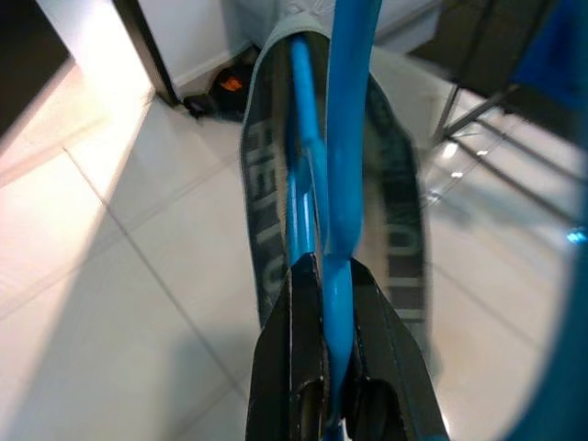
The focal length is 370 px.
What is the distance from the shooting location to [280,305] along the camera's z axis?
80 mm

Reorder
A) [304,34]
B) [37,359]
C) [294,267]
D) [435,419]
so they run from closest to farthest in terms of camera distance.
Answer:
[435,419], [294,267], [304,34], [37,359]

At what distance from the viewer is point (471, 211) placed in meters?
0.952

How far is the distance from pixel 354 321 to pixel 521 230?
996 mm

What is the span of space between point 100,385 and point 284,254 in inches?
34.41

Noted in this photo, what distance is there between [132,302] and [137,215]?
0.852 feet

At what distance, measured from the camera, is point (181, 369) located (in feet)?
2.710

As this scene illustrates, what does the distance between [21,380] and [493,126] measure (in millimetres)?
1379

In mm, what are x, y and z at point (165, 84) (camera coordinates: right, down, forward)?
(-404, -415, 1188)

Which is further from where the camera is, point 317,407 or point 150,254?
point 150,254

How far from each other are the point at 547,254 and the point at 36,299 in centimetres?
124.7

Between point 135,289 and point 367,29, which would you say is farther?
point 135,289

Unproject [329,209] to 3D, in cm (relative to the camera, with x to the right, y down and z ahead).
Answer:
(0.7, -0.1, 7.2)

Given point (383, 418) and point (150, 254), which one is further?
point (150, 254)

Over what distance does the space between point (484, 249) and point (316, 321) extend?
0.939 m

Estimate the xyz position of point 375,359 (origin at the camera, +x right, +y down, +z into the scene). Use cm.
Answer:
(1.5, 2.6, 6.7)

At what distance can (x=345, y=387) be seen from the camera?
7.0 cm

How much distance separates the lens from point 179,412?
0.788 m

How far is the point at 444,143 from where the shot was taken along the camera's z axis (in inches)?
38.00

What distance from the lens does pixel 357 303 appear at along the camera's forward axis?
0.259 feet

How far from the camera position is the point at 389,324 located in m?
0.074

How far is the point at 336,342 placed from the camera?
70 mm

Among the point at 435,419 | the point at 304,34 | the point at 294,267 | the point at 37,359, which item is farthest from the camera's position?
the point at 37,359
